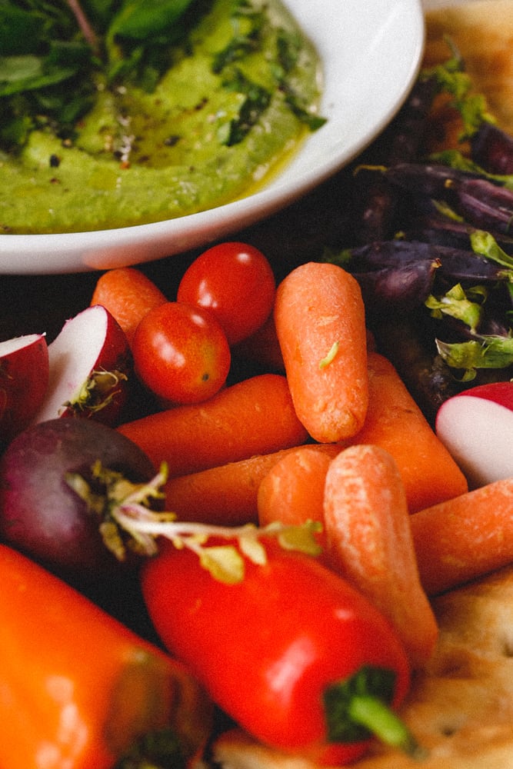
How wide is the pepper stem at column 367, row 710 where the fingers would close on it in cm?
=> 1.5
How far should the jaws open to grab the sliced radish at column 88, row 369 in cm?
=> 2.7
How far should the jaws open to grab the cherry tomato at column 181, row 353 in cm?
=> 2.4
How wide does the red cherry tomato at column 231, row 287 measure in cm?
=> 2.5
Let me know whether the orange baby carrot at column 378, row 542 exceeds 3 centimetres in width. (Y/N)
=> N
